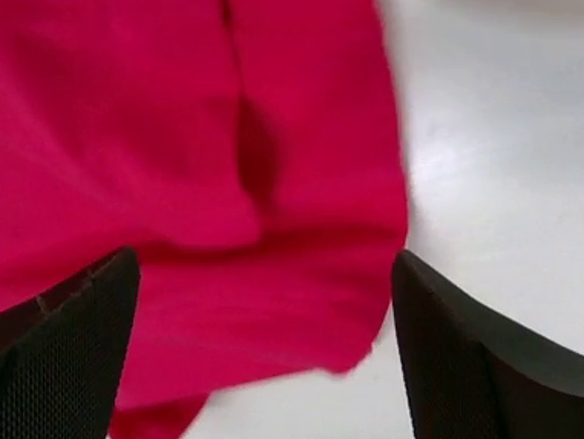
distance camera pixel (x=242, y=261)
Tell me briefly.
Estimated at 25.2 cm.
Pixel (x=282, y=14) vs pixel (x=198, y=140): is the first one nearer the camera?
yes
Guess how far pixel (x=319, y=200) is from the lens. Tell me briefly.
Around 24.0 cm.
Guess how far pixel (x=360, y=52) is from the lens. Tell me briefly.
Roughly 20.4 cm from the viewpoint.
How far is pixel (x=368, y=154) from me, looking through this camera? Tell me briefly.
22.5 cm or so.
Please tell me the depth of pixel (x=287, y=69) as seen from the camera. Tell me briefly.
Maybe 21.4 cm.
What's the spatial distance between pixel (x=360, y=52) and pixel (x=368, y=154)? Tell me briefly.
It comes to 3.9 cm.
